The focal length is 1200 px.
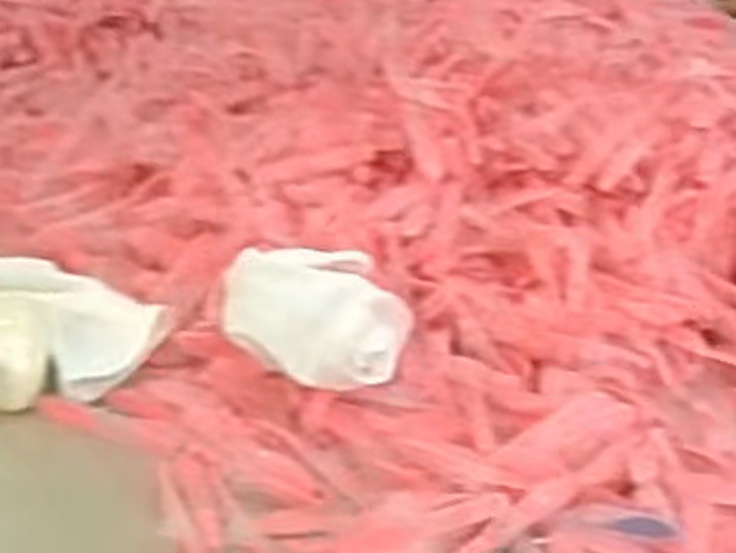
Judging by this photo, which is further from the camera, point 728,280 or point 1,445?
point 728,280

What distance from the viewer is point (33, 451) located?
59.7cm

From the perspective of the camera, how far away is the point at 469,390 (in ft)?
2.083

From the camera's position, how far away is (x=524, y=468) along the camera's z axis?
1.854ft

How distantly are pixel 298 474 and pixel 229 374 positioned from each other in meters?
0.072

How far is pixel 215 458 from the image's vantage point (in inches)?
23.22

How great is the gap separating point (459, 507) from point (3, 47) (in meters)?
0.620

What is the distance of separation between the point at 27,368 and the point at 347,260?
0.175 meters

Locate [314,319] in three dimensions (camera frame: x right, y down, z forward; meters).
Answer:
(-0.026, 0.022, 0.602)

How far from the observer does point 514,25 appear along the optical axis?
844mm

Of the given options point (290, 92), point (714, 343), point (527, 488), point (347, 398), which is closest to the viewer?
point (527, 488)

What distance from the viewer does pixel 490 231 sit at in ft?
2.363

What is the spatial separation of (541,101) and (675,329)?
19.5 cm

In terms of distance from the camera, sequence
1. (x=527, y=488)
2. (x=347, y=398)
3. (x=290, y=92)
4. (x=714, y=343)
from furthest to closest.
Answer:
(x=290, y=92) > (x=714, y=343) > (x=347, y=398) > (x=527, y=488)

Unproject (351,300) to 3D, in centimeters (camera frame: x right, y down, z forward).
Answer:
(-0.8, 1.3, 61.3)

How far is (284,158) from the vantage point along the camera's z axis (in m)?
0.756

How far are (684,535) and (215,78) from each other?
46.9 cm

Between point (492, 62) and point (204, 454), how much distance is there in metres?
0.359

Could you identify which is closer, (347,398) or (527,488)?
(527,488)

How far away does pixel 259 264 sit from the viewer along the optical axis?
2.045ft

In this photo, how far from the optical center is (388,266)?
2.282 feet

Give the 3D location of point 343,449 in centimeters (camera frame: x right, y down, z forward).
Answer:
(-1.2, 8.7, 59.6)

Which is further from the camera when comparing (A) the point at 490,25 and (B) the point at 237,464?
(A) the point at 490,25
